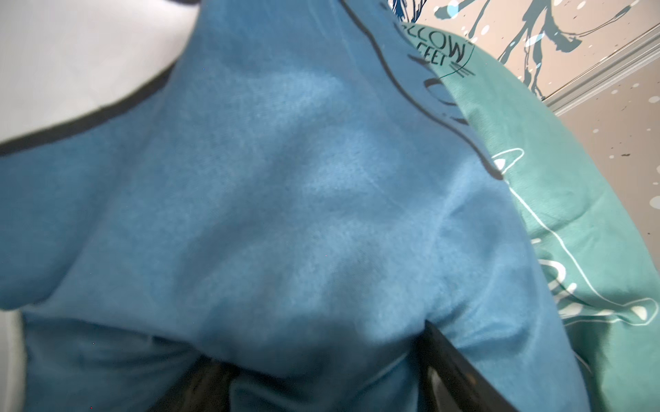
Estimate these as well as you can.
> Range to the surface at column 554, row 220? Answer in a sentence.
The camera's distance to the surface at column 554, row 220 comes out to 226 mm.
> Please compute the straight-line distance between the surface at column 602, row 296 and the surface at column 482, row 101. Answer in a sentence.
The direct distance between the surface at column 602, row 296 and the surface at column 482, row 101 works out to 206 mm.
> Now find how far the surface at column 207, row 363 is from the surface at column 534, row 36. Answer in a sentence.
A straight line from the surface at column 534, row 36 to the surface at column 207, row 363 would be 681 mm long.
> Need depth of the surface at column 602, row 296 from the camera. Answer in a sentence.
Relative to the camera, the surface at column 602, row 296 sits at a depth of 206 mm.
> In the actual world, the surface at column 440, row 396 is how far from the surface at column 270, row 54? Answer in a sentence.
Taking depth into account, the surface at column 440, row 396 and the surface at column 270, row 54 are 117 mm apart.
